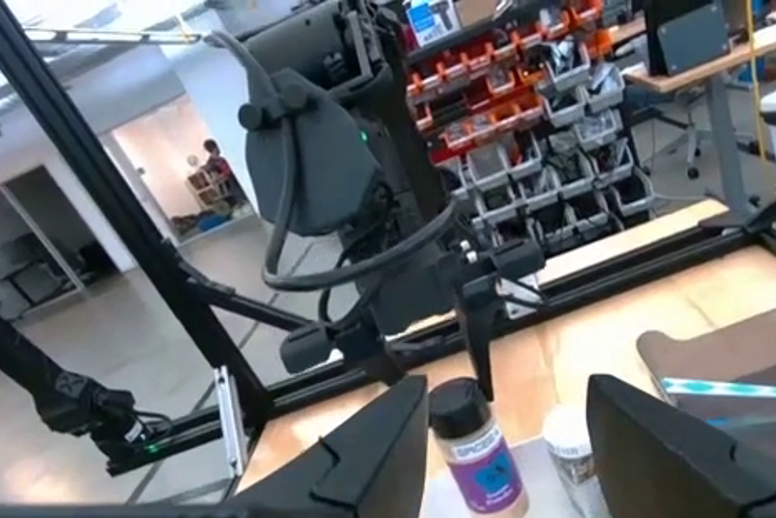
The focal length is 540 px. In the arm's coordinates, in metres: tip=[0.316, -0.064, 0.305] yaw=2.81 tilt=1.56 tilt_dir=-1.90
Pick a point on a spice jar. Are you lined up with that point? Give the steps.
Spice jar: pixel (472, 442)
Where the gripper would land if it went straight down: below the picture
Offset right in the picture ≈ -0.058 m
Offset up in the picture ≈ 0.211 m
Picture right, in the arm's axes = (cos(yaw), sin(yaw)) = (cos(2.81), sin(2.81)) = (-0.946, 0.326)
Picture up, in the arm's axes = (-sin(yaw), cos(yaw)) = (-0.326, -0.946)
Move = offset right × picture right + offset up × picture up = -0.058 × (-0.946, 0.326) + 0.211 × (-0.326, -0.946) = (-0.014, -0.219) m
Goal = tip + move = (0.316, -0.064) + (-0.014, -0.219) = (0.302, -0.283) m
Distance to move = √((-0.014)² + (-0.219)²) = 0.219 m
Lined up (within 0.02 m)? 0.219 ≥ 0.02, so no
